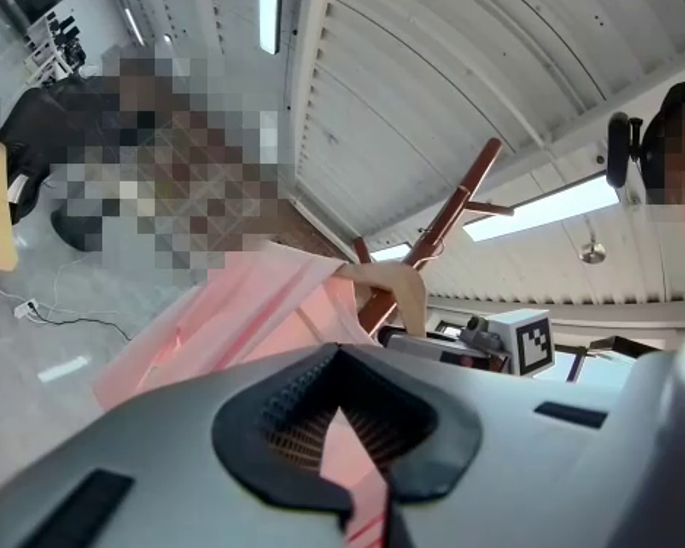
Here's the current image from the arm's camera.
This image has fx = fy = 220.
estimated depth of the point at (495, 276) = 2.53 m
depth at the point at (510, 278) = 2.34 m
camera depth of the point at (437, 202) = 2.18 m
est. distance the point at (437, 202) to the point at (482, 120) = 1.05 m
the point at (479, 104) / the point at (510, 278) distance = 2.06 m
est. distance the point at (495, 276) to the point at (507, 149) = 1.79 m
